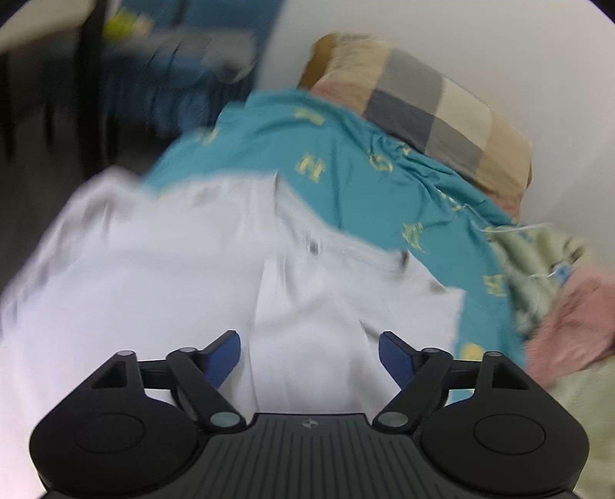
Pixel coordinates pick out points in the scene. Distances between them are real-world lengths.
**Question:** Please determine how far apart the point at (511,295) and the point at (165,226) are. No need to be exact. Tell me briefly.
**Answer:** Best guess: 51 cm.

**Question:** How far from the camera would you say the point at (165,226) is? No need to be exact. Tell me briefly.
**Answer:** 20 cm from the camera.

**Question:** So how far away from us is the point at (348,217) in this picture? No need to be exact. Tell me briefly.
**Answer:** Depth: 32 cm.

